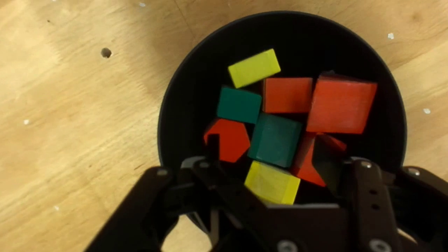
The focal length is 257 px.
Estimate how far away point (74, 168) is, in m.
0.25
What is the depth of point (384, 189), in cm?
9.7
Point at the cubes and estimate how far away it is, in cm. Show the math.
Position in the image: (275, 140)
Edge pixels: (268, 163), (281, 117)
Size in pixels = √((281 - 268)² + (163 - 117)²) = 48 px
True size ≈ 3.9 cm
Depth = focal length × true size / size in pixels = 257 × 3.9 / 48 = 20.9 cm
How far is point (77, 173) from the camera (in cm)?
25.2
